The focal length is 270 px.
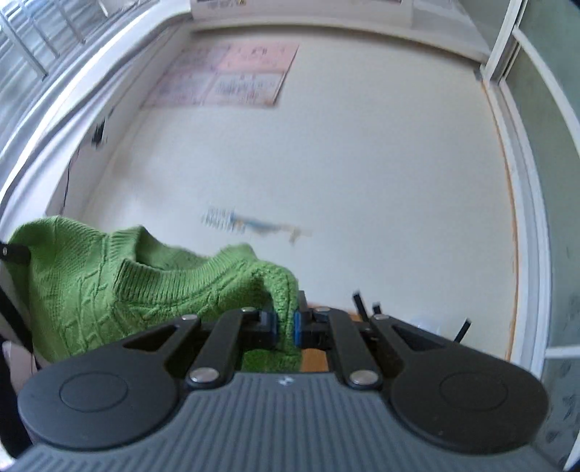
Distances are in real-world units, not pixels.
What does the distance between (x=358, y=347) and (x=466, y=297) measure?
0.618 m

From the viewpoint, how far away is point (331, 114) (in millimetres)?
743

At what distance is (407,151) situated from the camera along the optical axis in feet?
2.153

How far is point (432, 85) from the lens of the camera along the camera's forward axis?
28.98 inches

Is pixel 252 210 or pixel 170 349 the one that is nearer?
pixel 170 349

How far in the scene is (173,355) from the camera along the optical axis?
63 mm

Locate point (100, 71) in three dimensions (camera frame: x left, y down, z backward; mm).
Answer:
(802, -715, -819)

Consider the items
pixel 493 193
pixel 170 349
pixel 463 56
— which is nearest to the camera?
pixel 170 349

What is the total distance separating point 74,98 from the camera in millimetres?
775

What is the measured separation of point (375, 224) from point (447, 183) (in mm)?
253

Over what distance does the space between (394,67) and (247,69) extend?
56.7 cm

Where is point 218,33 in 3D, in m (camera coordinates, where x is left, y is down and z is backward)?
(0.314, -1.017, -1.059)

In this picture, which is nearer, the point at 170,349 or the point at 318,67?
the point at 170,349

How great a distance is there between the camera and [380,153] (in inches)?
26.25

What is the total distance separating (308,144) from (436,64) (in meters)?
0.704

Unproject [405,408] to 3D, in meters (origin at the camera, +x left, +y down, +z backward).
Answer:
(-0.027, 0.037, -0.042)

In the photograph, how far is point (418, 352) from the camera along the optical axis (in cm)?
6.0

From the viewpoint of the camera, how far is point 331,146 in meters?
0.700

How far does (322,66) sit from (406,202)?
60.2 centimetres

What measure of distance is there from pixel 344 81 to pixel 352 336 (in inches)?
36.45

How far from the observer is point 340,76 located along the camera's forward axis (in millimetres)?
803

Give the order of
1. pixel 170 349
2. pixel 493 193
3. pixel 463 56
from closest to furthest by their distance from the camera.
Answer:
1. pixel 170 349
2. pixel 493 193
3. pixel 463 56

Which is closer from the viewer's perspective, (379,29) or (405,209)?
(405,209)
